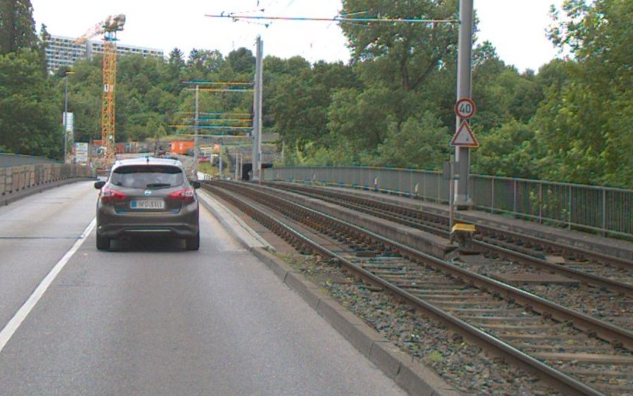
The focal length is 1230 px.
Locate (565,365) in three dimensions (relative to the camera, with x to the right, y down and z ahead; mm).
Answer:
(2073, 1344, 10700)

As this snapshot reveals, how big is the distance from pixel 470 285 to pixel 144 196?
5.71m

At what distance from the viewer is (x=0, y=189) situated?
37.0 meters

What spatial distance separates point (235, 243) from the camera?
22.6m

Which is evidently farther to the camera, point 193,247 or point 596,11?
point 596,11

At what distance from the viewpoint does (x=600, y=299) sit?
15442 mm

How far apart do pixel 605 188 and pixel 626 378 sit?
667 inches

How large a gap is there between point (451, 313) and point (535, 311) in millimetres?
1238

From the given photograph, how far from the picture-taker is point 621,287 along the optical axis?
1655 cm

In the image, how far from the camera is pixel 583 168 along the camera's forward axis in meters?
29.2

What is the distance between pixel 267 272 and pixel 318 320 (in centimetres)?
476

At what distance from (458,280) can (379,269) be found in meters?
1.49

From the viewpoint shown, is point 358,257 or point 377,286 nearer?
point 377,286

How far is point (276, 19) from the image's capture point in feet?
118

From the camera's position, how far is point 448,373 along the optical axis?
9.11 meters

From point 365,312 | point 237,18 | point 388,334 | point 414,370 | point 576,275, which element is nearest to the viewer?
point 414,370

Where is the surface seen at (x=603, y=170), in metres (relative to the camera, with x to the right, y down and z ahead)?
(6.36, -0.59, 28.37)

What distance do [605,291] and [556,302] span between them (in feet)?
8.64

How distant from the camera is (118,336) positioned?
10.7m

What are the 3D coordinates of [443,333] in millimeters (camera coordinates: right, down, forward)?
(1197, 1226, 11972)

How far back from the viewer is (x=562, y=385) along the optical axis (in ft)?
30.4

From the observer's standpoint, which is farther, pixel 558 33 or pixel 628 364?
pixel 558 33

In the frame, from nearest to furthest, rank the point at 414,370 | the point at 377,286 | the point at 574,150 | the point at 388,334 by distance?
the point at 414,370
the point at 388,334
the point at 377,286
the point at 574,150
